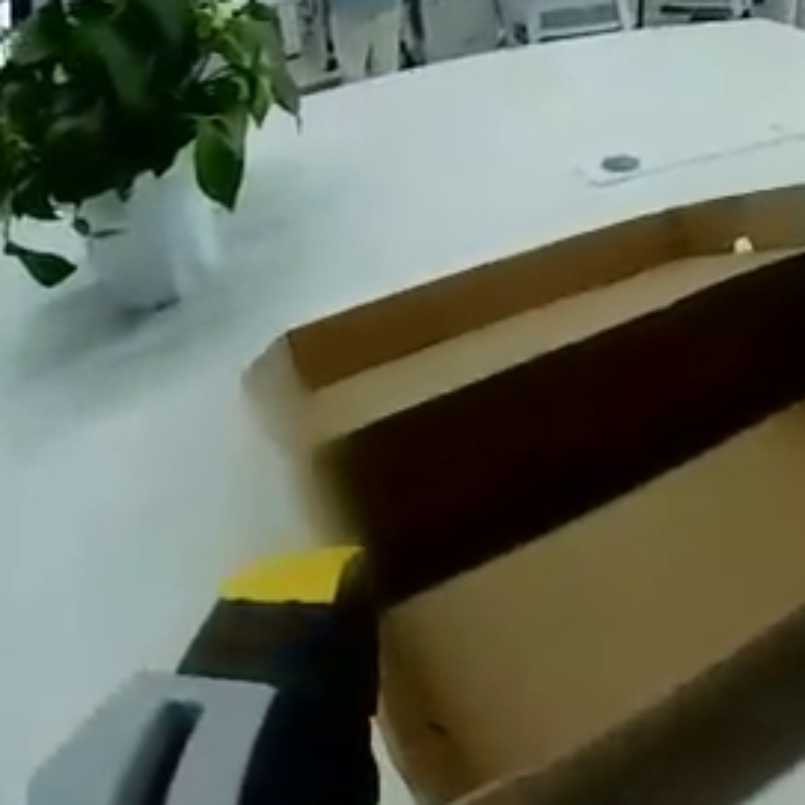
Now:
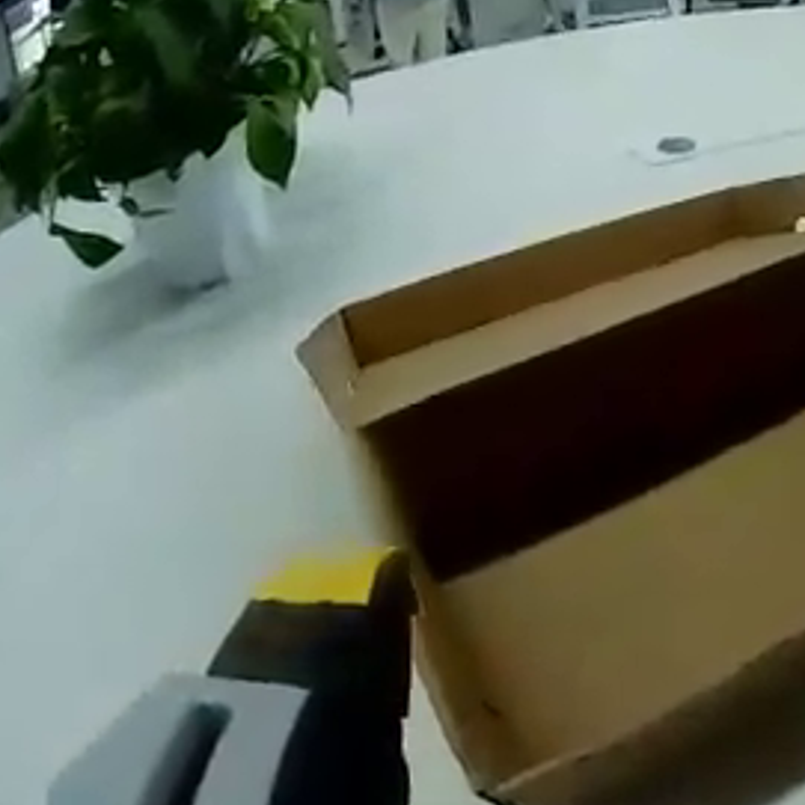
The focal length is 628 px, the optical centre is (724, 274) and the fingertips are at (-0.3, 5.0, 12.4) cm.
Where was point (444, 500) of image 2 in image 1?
[393, 523]
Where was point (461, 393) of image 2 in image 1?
[411, 416]
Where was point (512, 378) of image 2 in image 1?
[458, 401]
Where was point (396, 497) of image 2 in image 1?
[347, 521]
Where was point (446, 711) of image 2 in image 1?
[391, 732]
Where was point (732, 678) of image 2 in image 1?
[669, 699]
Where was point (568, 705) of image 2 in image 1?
[513, 724]
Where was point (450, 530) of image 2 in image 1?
[398, 553]
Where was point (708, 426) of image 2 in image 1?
[650, 446]
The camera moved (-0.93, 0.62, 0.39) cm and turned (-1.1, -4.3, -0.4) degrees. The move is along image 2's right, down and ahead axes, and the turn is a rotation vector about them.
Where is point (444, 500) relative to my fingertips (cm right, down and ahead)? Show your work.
Match in image 1: (393, 523)
Lens distortion: too large to triangulate
Estimated depth ≈ 24.3 cm
Right of the camera ≈ -12.3 cm
Down from the camera ≈ 9.9 cm
From the fingertips = (right, down, depth) - fingertips = (-12.3, 9.9, 24.3) - (-0.3, 5.0, 12.4) = (-12.0, 4.9, 11.9) cm
Would the fingertips close on that exact spot? no
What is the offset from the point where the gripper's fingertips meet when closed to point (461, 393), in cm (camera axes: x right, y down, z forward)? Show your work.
Match in image 1: (411, 416)
Lens distortion: too large to triangulate
Estimated depth ≈ 23.6 cm
Right of the camera ≈ -10.7 cm
Down from the camera ≈ 4.8 cm
From the fingertips = (right, down, depth) - fingertips = (-10.7, 4.8, 23.6) - (-0.3, 5.0, 12.4) = (-10.4, -0.2, 11.2) cm
Would the fingertips close on that exact spot? no
